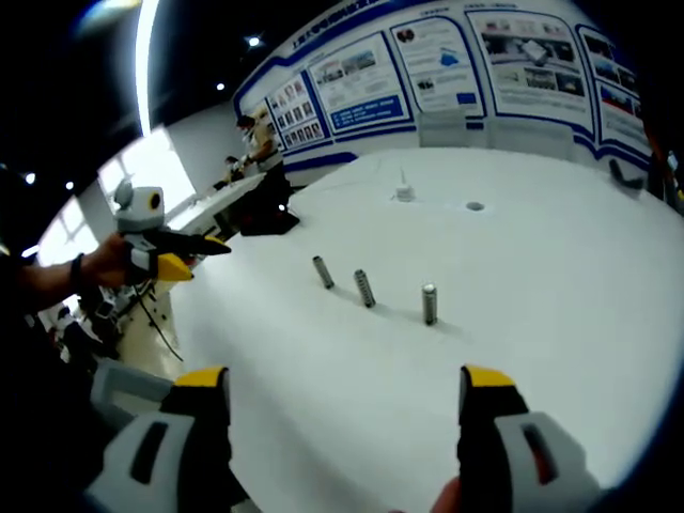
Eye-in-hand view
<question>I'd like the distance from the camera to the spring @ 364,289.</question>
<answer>277 millimetres</answer>
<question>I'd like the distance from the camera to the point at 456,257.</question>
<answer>313 millimetres</answer>
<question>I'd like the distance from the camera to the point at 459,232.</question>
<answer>357 millimetres</answer>
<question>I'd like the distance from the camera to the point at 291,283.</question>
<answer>392 millimetres</answer>
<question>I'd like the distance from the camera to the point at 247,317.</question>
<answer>355 millimetres</answer>
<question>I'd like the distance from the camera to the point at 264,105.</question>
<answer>2911 millimetres</answer>
